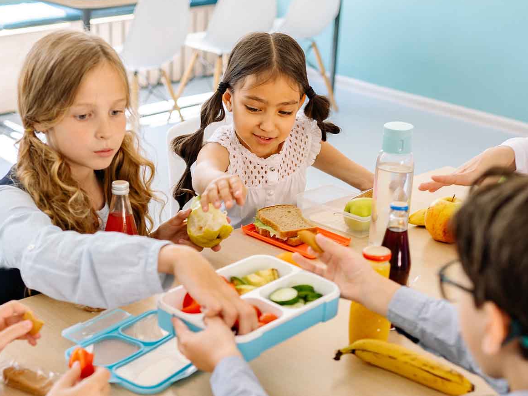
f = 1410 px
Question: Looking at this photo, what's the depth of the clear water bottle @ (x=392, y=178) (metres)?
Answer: Its depth is about 2.273 metres.

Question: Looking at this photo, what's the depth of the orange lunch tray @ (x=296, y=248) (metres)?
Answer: Its depth is about 2.272 metres.

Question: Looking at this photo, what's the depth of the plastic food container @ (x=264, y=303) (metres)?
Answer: Its depth is about 1.877 metres.

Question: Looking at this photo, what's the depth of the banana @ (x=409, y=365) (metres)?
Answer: Its depth is about 1.853 metres.

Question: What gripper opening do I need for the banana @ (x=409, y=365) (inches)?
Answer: Close to 1.4 inches.

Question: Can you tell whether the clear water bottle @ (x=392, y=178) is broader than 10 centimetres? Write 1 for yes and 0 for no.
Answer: 0

